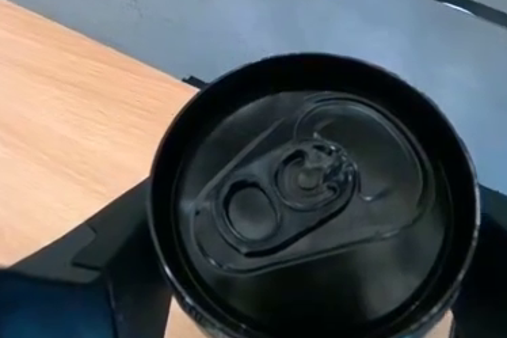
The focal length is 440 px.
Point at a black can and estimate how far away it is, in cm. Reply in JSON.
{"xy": [316, 201], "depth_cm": 7.9}
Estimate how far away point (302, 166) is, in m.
0.08
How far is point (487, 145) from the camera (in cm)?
139.6
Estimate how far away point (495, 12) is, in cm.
165.9
